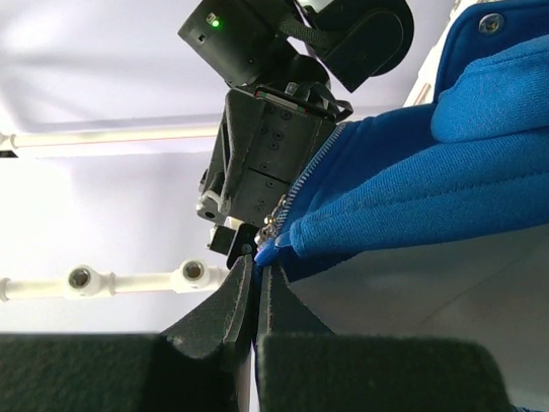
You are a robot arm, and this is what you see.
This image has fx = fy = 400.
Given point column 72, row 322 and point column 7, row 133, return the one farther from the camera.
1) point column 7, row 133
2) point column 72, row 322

1) point column 7, row 133

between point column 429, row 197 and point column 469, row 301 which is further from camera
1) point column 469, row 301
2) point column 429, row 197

1) point column 469, row 301

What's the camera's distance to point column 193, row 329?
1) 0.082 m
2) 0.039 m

1) 0.082 m

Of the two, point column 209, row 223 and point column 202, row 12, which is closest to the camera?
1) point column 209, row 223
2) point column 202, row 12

2) point column 202, row 12

